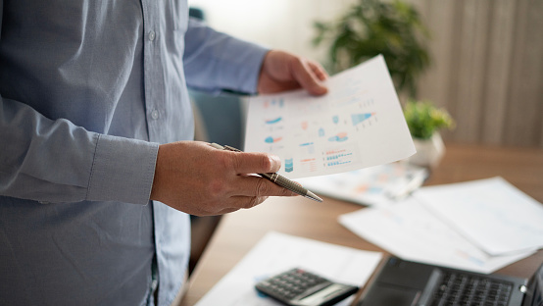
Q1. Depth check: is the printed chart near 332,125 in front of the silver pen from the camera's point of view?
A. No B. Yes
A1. A

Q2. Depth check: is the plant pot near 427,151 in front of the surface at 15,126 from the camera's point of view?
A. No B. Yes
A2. A

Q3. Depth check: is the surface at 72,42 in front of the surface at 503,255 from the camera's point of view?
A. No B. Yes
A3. B

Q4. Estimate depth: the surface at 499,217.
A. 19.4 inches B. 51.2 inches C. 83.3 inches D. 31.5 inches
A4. B

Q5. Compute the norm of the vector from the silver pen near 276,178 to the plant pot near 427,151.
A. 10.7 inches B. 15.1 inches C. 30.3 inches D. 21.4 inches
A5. C

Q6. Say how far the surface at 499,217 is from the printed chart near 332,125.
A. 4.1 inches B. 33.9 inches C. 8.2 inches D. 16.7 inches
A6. D

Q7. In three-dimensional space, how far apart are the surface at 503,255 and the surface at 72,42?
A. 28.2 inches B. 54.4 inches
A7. A

